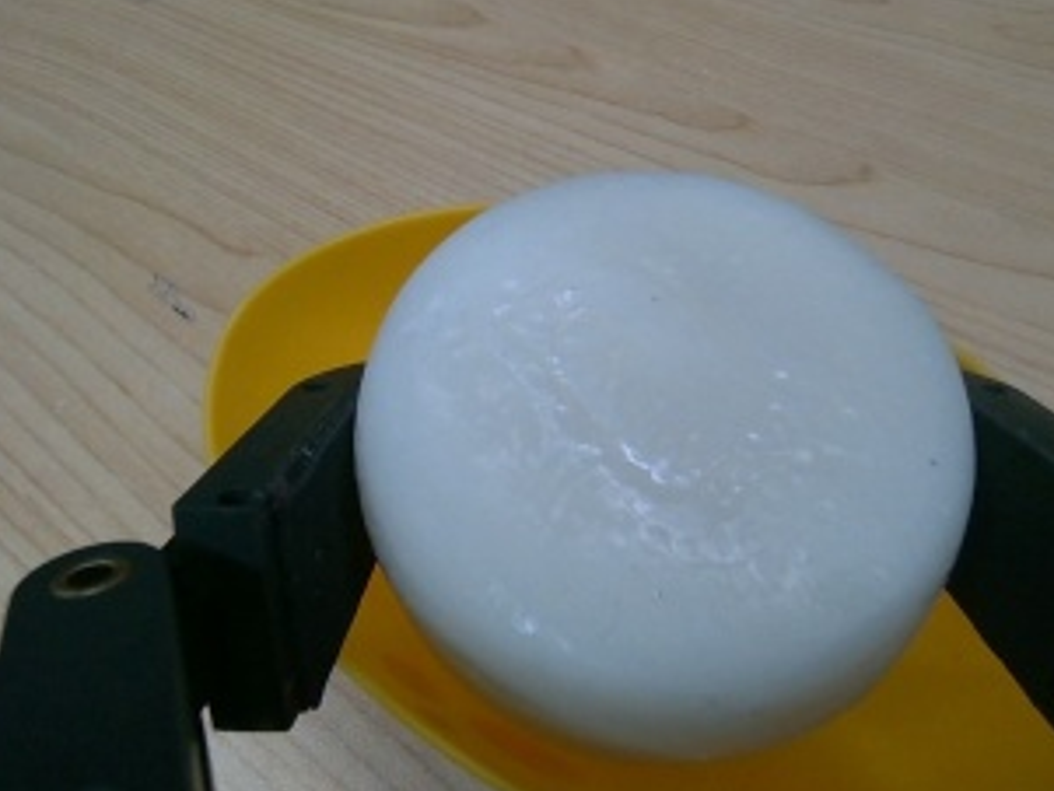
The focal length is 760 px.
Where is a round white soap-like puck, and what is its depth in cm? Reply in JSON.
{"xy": [667, 432], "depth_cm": 7.1}
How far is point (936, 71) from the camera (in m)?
0.19
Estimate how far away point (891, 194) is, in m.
0.18
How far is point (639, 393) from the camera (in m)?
0.07
